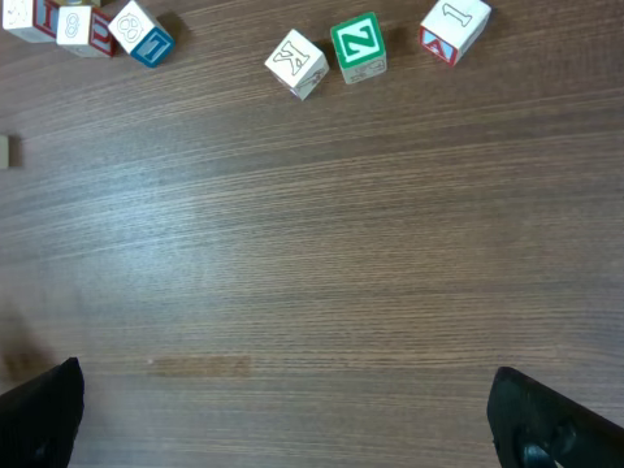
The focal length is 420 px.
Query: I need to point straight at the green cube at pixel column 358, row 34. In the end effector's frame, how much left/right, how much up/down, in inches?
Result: 1.8 in to the right / 3.0 in up.
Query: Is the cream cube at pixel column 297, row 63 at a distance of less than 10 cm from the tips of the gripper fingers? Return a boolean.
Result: False
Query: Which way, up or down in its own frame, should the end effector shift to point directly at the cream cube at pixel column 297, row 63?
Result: Up.
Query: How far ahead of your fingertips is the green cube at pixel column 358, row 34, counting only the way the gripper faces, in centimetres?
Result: 22.7 cm.
